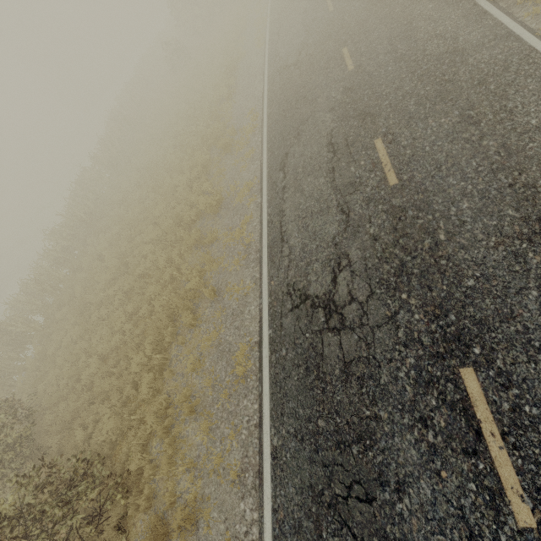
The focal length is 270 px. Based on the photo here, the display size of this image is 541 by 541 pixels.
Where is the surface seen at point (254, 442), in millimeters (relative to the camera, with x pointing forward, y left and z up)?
(5523, 337, -3513)

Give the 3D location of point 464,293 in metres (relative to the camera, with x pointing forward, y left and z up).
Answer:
(4.51, -3.24, -0.39)

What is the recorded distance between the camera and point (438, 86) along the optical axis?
6926 mm

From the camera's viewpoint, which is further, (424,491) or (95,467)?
(95,467)

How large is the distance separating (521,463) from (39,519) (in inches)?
333

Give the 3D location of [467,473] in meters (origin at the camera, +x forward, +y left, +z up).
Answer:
(3.56, -2.59, -2.68)

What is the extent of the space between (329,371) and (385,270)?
7.51 feet

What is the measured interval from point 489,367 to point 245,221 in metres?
7.12

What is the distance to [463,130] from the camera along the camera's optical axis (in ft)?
19.5

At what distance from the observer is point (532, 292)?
4.06 m

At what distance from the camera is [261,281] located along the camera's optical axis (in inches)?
287

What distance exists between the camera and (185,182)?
12531mm

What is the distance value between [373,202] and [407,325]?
118 inches

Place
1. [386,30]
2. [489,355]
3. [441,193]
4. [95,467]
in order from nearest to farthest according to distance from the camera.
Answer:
[489,355], [441,193], [95,467], [386,30]

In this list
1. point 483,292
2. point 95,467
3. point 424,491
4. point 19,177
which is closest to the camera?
point 424,491

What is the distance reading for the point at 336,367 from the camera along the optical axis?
5113mm

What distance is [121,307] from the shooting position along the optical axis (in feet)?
34.4

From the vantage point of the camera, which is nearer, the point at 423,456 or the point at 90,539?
the point at 423,456

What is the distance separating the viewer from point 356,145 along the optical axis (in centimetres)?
751

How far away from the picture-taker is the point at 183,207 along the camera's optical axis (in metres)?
12.0

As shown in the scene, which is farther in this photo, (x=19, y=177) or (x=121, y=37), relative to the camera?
(x=19, y=177)
